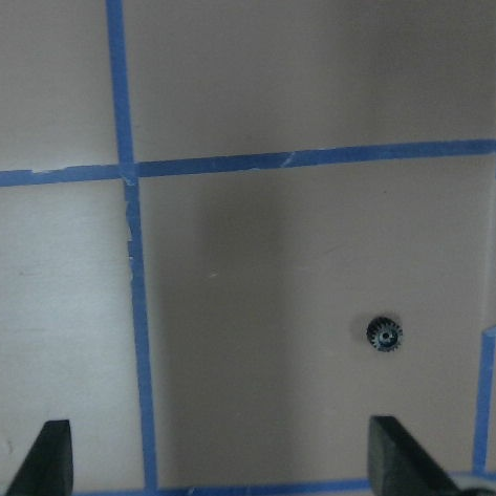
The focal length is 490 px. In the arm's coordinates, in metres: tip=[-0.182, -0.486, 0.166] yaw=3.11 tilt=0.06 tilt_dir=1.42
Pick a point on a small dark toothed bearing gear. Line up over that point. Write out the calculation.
Small dark toothed bearing gear: pixel (384, 332)
Where the gripper would land: (200, 293)
Error right in the image ~ 0.126 m
Error up in the image ~ -0.029 m
Image right, in the arm's axes = (cos(yaw), sin(yaw)) = (cos(3.11), sin(3.11)) = (-1.000, 0.032)
Image up, in the arm's axes = (-sin(yaw), cos(yaw)) = (-0.032, -1.000)
Move = error right * image right + error up * image up = 0.126 * (-1.000, 0.032) + (-0.029) * (-0.032, -1.000) = (-0.125, 0.033) m
New position = tip + move = (-0.182, -0.486) + (-0.125, 0.033) = (-0.307, -0.453) m
Distance to move = sqrt((-0.125)**2 + 0.033**2) = 0.129 m
Lined up already (within 0.02 m)? 0.129 >= 0.02, so no
